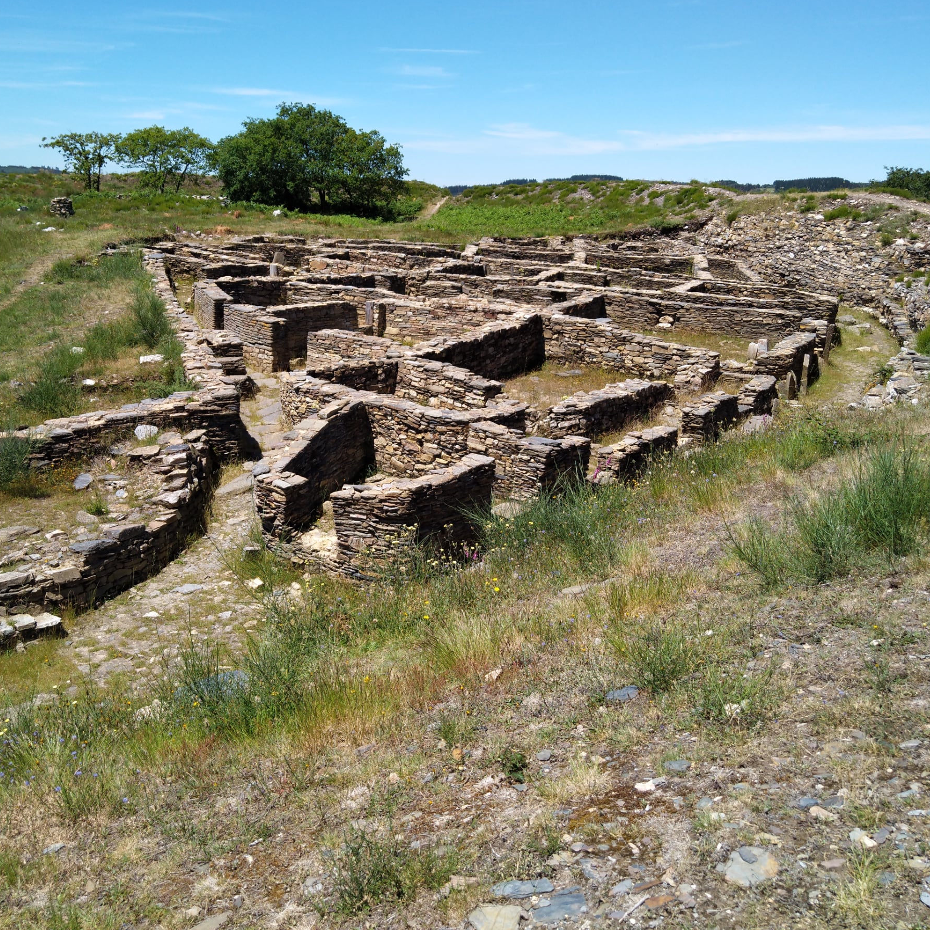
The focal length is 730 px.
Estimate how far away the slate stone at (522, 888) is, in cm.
318.9
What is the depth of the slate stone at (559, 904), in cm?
302.7
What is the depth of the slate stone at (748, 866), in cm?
296.7
